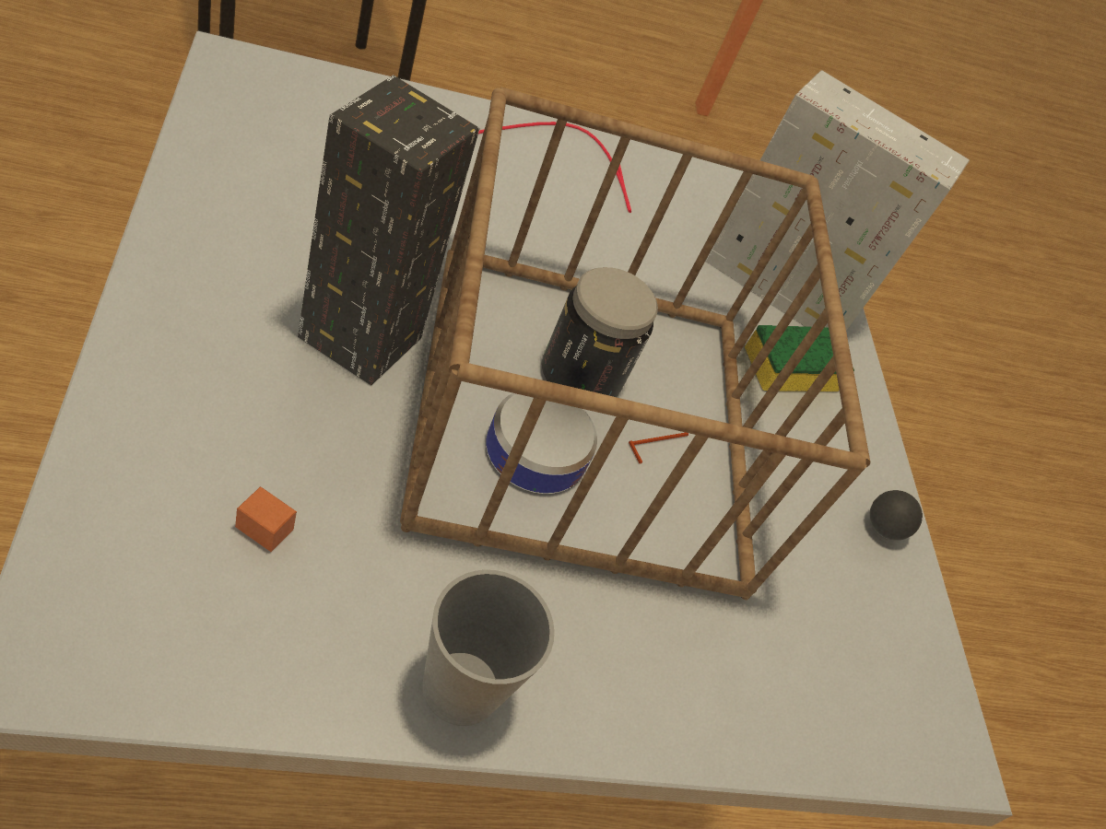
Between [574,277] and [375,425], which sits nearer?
[375,425]

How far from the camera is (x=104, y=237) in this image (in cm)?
198.7

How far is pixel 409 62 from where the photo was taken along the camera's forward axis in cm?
222.9

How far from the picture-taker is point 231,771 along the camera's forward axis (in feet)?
4.763

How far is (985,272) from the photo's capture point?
9.149 ft

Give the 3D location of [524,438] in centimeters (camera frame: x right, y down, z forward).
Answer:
(-1.8, 1.6, 66.3)

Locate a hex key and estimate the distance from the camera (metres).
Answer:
(653, 439), 0.875 metres

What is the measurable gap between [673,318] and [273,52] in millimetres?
500

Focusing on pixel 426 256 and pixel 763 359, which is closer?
pixel 426 256

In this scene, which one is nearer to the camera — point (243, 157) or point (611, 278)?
point (611, 278)

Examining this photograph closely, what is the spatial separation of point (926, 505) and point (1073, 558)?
1.131 ft

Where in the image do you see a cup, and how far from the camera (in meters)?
[485,643], 0.693 meters

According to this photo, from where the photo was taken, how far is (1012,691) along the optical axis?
1933 millimetres

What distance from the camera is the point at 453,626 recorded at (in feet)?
2.213

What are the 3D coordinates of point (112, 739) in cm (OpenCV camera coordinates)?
(-26.2, 19.3, 61.1)

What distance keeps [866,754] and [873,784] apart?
2.1 cm

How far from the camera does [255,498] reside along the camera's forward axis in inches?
27.83

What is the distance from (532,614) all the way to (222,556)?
22.1 centimetres

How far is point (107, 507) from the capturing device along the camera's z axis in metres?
0.700
